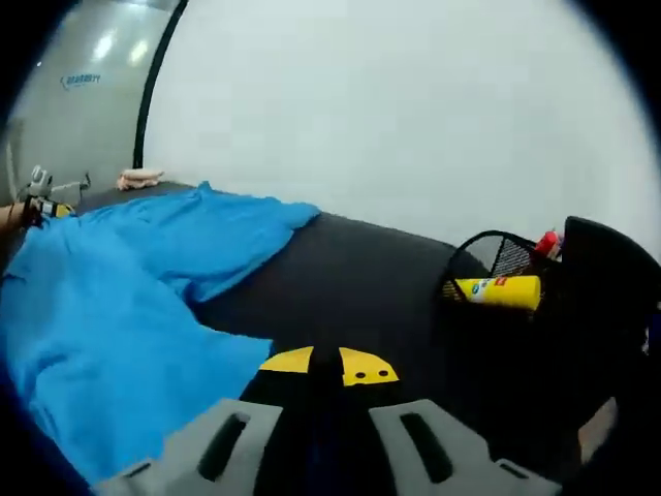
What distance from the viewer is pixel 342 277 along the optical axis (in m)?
0.246

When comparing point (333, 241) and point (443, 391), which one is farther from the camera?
point (333, 241)

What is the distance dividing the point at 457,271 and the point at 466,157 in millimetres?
268

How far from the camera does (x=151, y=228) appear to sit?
0.260 meters

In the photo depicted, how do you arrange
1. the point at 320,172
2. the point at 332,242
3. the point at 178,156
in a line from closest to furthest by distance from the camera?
the point at 332,242, the point at 320,172, the point at 178,156

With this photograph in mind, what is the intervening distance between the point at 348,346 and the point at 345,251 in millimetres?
183

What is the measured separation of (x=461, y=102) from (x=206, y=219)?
0.586 meters

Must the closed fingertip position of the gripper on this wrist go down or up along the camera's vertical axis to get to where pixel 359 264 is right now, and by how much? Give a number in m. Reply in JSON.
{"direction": "up", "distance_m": 0.033}

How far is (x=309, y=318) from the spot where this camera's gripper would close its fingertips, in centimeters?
5.3

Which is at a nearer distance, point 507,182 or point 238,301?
point 238,301

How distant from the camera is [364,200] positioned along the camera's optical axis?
50.4 centimetres

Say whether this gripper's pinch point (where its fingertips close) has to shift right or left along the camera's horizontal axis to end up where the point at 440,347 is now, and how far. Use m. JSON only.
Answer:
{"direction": "right", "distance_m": 0.084}

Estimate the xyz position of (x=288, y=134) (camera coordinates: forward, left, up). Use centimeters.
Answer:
(50.6, 10.4, 29.2)

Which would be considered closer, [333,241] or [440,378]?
[440,378]

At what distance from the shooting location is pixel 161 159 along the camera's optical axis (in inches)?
27.20

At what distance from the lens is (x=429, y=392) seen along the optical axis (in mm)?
112

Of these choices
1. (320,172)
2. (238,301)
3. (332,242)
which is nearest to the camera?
(238,301)

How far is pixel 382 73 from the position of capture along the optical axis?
14.96 inches

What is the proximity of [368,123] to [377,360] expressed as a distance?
48.8 centimetres

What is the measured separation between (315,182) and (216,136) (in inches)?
15.30

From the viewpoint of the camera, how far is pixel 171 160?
671 mm

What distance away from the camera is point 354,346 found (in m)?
0.150

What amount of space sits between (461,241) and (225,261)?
1.607 ft

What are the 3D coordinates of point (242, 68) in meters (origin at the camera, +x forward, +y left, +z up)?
(0.468, 0.270, 0.557)

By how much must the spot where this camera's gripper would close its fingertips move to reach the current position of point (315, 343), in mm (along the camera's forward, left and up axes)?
(20, 21, -14)

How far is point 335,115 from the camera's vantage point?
45.4 centimetres

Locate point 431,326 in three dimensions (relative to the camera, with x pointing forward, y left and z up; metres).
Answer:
(0.182, -0.097, -0.075)
